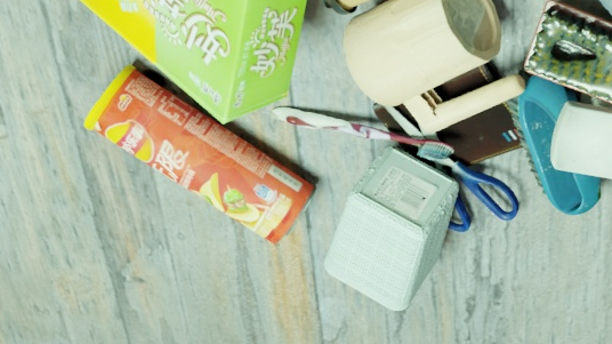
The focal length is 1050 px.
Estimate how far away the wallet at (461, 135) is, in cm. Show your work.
Opposite edges: (386, 126), (507, 77)
True span parallel to the image plane ≈ 11.7 cm
Span in pixels = √((507 - 386)² + (126 - 77)²) = 131 px
Distance = focal length · true span / span in pixels = 1050 · 11.7 / 131 = 93.8 cm
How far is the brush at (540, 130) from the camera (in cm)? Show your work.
Opposite edges: (535, 76), (577, 214)
True span parallel to the image plane ≈ 12.3 cm
Span in pixels = √((577 - 535)² + (214 - 76)²) = 144 px
Distance = focal length · true span / span in pixels = 1050 · 12.3 / 144 = 89.7 cm
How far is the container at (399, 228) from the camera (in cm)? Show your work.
Opposite edges: (429, 165), (356, 290)
True span parallel to the image plane ≈ 13.2 cm
Span in pixels = √((429 - 356)² + (290 - 165)²) = 145 px
Distance = focal length · true span / span in pixels = 1050 · 13.2 / 145 = 95.6 cm
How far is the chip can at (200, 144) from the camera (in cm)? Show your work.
Opposite edges: (102, 94), (295, 220)
True span parallel to the image plane ≈ 21.9 cm
Span in pixels = √((295 - 102)² + (220 - 94)²) = 230 px
Distance = focal length · true span / span in pixels = 1050 · 21.9 / 230 = 100.0 cm
